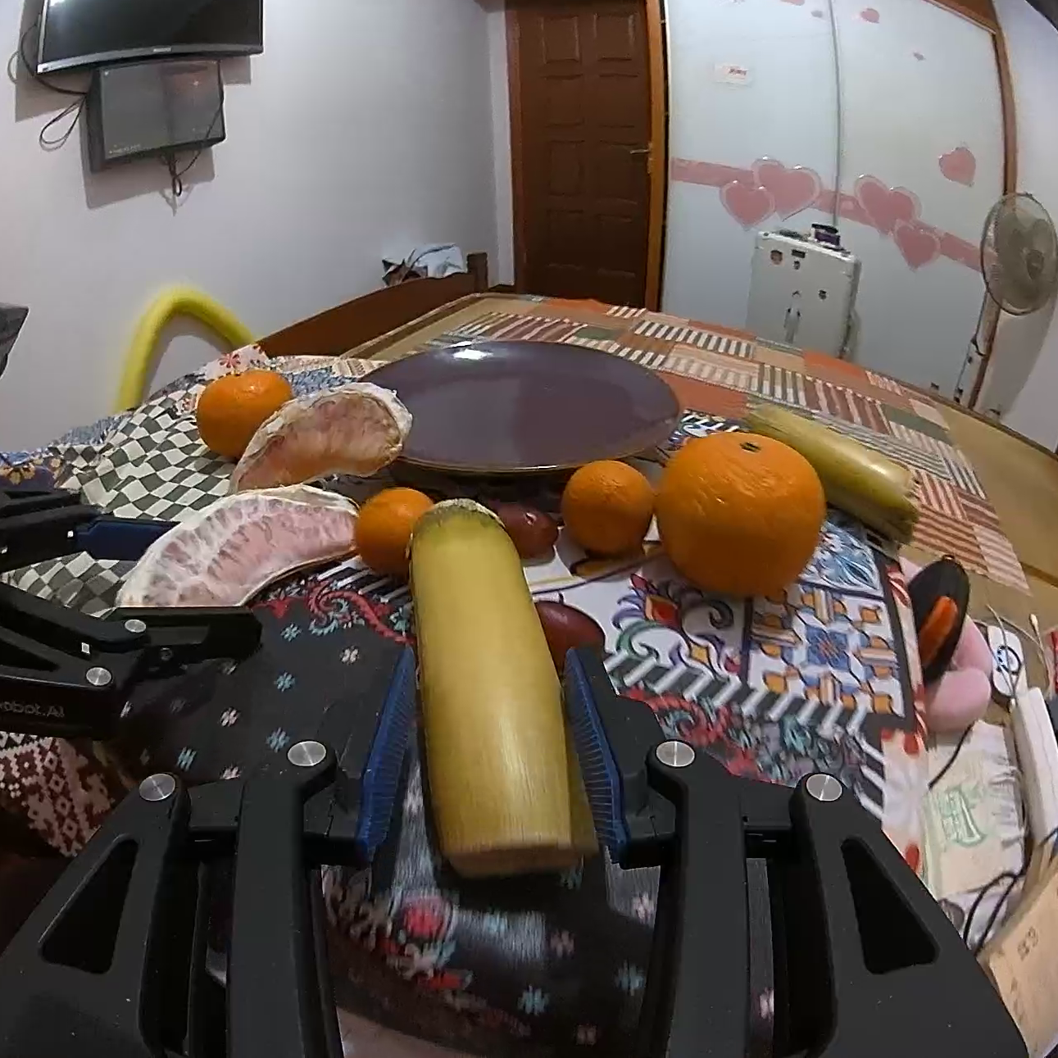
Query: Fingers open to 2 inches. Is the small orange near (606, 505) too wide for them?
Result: No
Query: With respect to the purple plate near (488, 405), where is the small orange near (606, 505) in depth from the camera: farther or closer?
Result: closer
